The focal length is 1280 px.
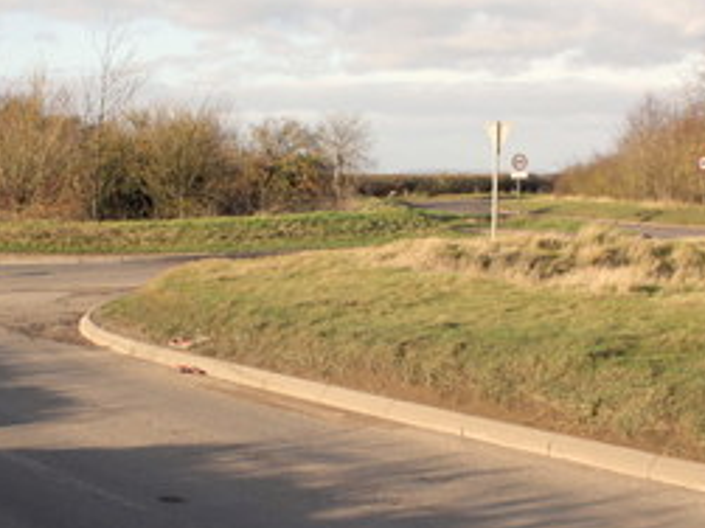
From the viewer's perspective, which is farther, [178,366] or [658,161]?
[658,161]

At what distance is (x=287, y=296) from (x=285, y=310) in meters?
1.47

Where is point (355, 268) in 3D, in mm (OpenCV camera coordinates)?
(35, 76, 20816)

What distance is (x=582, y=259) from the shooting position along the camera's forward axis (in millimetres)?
20935

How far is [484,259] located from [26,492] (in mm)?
13412

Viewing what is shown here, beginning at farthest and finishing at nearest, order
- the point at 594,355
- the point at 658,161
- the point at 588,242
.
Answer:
the point at 658,161
the point at 588,242
the point at 594,355

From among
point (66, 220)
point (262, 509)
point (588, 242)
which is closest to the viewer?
point (262, 509)

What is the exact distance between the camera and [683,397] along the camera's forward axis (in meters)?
9.82

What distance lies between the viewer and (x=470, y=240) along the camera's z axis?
939 inches

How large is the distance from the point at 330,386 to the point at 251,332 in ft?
8.83

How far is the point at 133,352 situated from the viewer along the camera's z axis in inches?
583

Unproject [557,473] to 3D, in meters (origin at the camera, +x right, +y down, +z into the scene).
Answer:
(1.42, 1.46, 8.94)

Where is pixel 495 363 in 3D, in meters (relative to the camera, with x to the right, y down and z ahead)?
(1.25, 0.88, 11.35)

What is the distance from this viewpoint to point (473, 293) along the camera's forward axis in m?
16.4

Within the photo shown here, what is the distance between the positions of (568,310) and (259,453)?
583 centimetres

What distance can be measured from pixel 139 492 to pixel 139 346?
674 centimetres

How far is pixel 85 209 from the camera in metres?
38.6

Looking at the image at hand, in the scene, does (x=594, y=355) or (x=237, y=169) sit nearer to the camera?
(x=594, y=355)

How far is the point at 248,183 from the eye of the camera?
42661mm

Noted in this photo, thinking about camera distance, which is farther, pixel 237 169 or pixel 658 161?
pixel 658 161

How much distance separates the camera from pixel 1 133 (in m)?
37.7

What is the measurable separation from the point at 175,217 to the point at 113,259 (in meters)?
9.76

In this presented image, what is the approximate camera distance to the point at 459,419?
10407 millimetres
